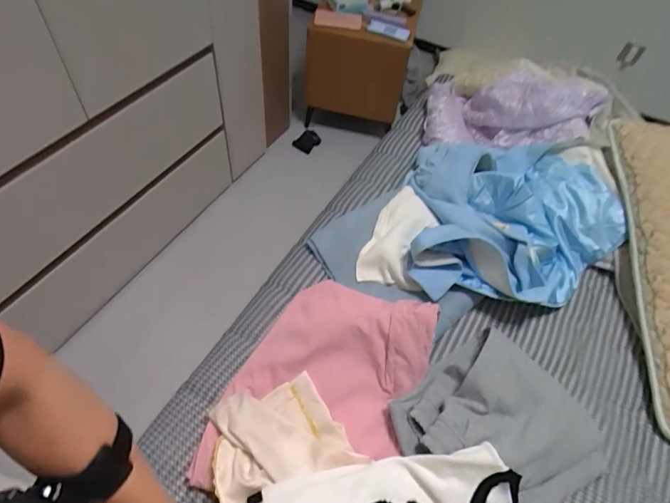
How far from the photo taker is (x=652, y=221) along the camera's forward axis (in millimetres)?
863

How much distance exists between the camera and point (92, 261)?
5.366ft

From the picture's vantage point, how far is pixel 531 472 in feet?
2.112

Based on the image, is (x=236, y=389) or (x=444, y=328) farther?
(x=444, y=328)

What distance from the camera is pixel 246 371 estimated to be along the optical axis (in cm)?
71.0

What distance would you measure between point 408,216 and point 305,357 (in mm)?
399

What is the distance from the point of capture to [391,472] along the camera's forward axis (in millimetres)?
628

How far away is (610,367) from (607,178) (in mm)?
423

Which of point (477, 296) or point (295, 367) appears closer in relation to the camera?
point (295, 367)

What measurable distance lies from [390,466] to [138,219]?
145.4 cm

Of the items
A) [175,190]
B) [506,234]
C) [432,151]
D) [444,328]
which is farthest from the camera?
[175,190]

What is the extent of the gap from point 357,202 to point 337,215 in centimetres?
5.5

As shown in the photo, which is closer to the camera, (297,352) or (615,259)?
(297,352)

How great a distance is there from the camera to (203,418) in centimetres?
69.1

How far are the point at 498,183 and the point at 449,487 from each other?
0.617 meters

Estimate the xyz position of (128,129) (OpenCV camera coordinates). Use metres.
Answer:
(-0.638, -0.377, 1.333)

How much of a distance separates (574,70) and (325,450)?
1.289 metres

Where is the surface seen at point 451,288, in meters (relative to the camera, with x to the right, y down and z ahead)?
(0.230, 0.072, 0.850)

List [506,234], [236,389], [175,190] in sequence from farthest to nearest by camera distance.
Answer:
[175,190]
[506,234]
[236,389]

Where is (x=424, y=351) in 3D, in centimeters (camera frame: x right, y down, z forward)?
(14.7, 16.5, 71.0)

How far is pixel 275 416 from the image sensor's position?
0.664m

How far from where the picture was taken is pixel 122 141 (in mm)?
1364

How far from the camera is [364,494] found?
59.0 centimetres
